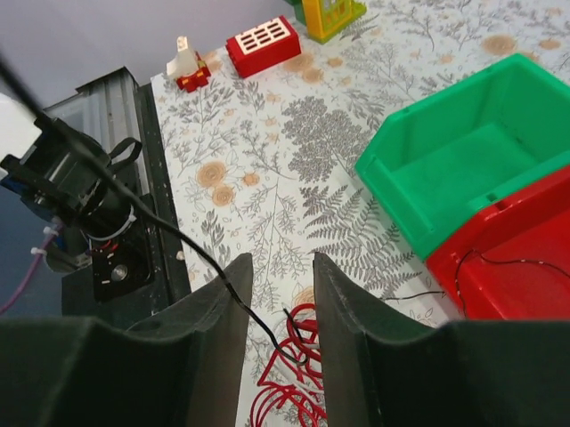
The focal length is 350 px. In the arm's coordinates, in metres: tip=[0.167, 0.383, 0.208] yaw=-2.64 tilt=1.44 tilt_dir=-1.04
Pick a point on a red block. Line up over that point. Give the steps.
Red block: pixel (270, 44)
Spot straight below the gripper: (331, 353)
Error right in the image ≈ -0.053 m
Error up in the image ≈ 0.413 m
Image right, in the arm's axes = (cos(yaw), sin(yaw)) = (cos(-2.64), sin(-2.64)) = (-0.877, -0.481)
Image up, in the arm's axes = (-sin(yaw), cos(yaw)) = (0.481, -0.877)
Move = error right × image right + error up × image up = -0.053 × (-0.877, -0.481) + 0.413 × (0.481, -0.877) = (0.245, -0.337) m
Goal = tip + move = (0.167, 0.383) + (0.245, -0.337) = (0.412, 0.046) m
Distance to move = √(0.245² + (-0.337)²) = 0.417 m
Lined up to begin with (within 0.02 m)? 0.417 ≥ 0.02, so no
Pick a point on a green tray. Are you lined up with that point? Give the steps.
Green tray: pixel (456, 151)
Spot straight below the gripper: (331, 353)
Error right in the image ≈ 0.150 m
Error up in the image ≈ 0.199 m
Image right, in the arm's axes = (cos(yaw), sin(yaw)) = (cos(-2.64), sin(-2.64)) = (-0.877, -0.481)
Image up, in the arm's axes = (-sin(yaw), cos(yaw)) = (0.481, -0.877)
Move = error right × image right + error up × image up = 0.150 × (-0.877, -0.481) + 0.199 × (0.481, -0.877) = (-0.036, -0.247) m
Goal = tip + move = (0.167, 0.383) + (-0.036, -0.247) = (0.131, 0.136) m
Distance to move = √((-0.036)² + (-0.247)²) = 0.250 m
Lined up (within 0.02 m)? 0.250 ≥ 0.02, so no
